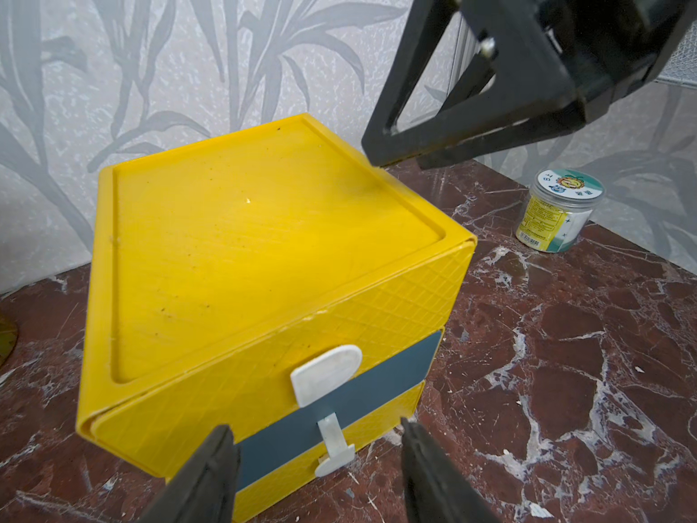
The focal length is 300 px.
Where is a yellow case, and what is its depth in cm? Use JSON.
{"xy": [269, 253], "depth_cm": 16.0}
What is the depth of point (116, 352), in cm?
12.4
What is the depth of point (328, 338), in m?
0.14
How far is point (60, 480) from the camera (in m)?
0.30
